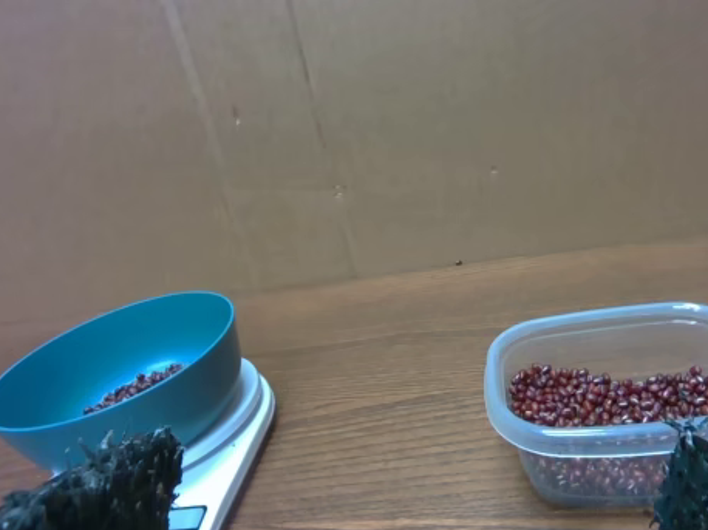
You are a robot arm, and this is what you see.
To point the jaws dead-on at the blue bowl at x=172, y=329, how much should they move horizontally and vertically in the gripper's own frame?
Left 22.6 cm; down 15.4 cm
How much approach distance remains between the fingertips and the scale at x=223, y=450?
20.3 cm
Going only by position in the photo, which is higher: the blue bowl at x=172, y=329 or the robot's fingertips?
The blue bowl at x=172, y=329
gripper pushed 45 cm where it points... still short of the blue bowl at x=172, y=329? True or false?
False
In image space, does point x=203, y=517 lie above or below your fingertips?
Below
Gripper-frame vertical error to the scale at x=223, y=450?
Down 19.3 cm
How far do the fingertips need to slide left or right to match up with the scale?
Left 14.9 cm
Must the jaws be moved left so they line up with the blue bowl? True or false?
True
